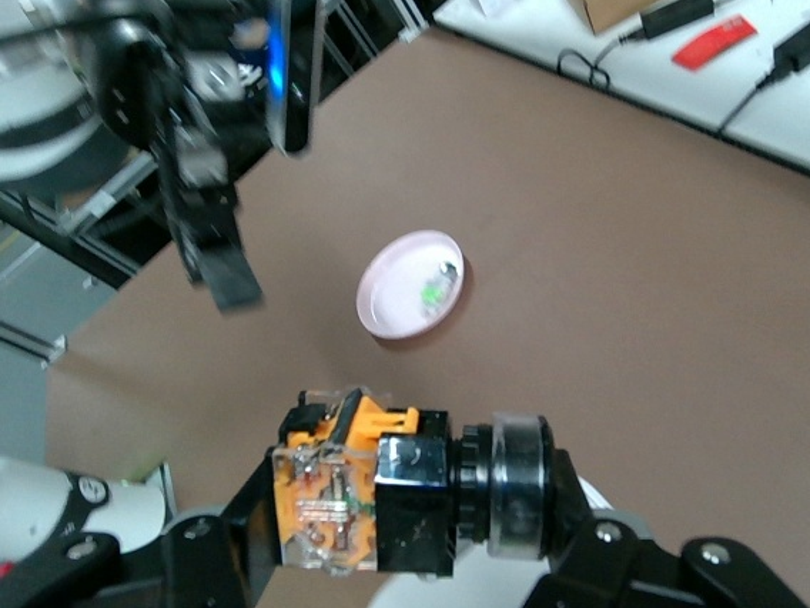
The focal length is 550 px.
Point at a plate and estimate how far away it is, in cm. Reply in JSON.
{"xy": [409, 286], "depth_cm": 82.6}
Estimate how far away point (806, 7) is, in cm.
78.1
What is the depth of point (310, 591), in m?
0.646
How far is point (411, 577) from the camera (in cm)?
50.6
